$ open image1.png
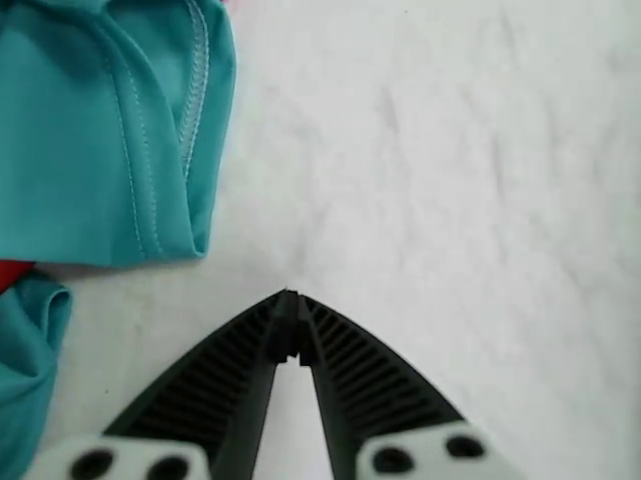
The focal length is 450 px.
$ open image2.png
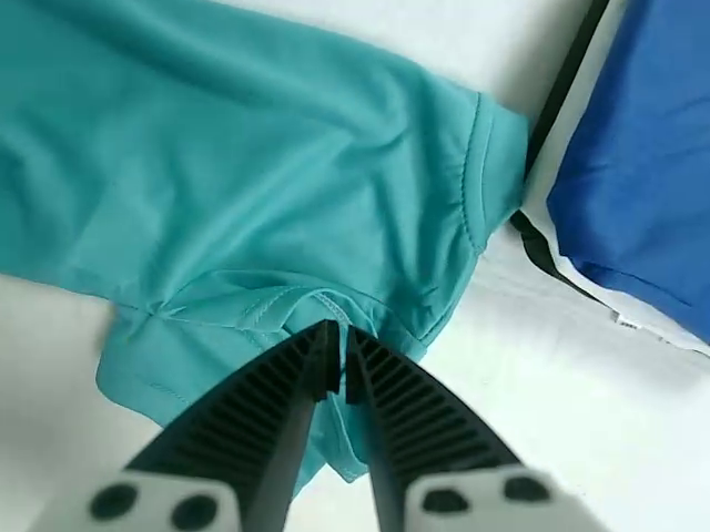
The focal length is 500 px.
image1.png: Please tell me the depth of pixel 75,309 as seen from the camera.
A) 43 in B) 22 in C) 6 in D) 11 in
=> C) 6 in
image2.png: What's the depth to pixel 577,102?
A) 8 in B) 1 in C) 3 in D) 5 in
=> A) 8 in
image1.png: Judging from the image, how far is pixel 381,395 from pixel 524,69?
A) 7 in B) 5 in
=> B) 5 in
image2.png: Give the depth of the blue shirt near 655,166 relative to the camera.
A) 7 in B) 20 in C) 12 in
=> A) 7 in
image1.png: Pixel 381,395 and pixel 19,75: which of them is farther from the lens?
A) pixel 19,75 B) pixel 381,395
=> A) pixel 19,75
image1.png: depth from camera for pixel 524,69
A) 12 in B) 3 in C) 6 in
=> C) 6 in
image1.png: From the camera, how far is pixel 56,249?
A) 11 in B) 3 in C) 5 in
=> C) 5 in
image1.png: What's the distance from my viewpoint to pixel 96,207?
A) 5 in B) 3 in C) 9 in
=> A) 5 in
